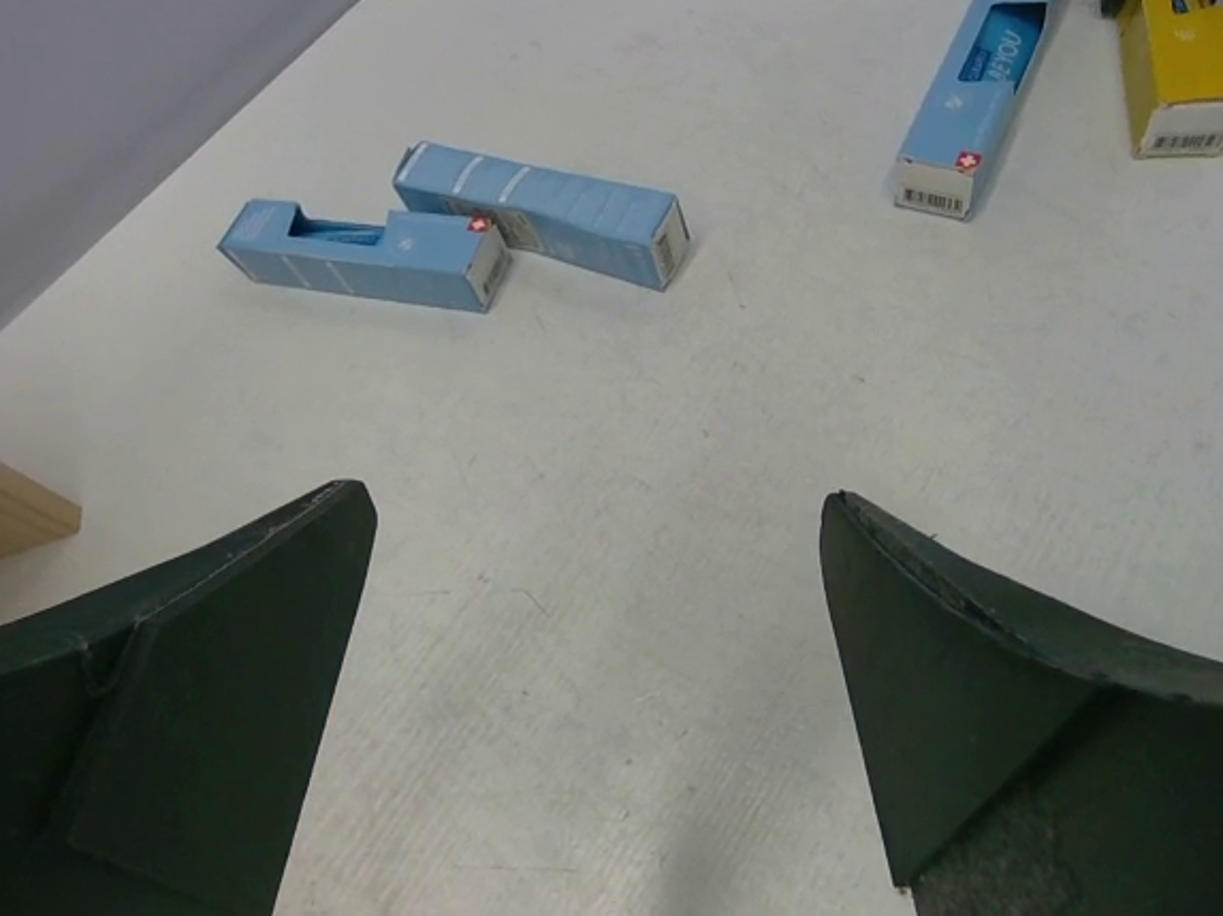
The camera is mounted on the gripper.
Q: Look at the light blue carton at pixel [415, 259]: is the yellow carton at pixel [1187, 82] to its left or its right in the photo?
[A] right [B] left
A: A
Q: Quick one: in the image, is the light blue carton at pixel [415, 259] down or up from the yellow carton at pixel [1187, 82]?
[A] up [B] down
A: B
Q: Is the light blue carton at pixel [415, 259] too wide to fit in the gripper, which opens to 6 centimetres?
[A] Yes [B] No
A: B
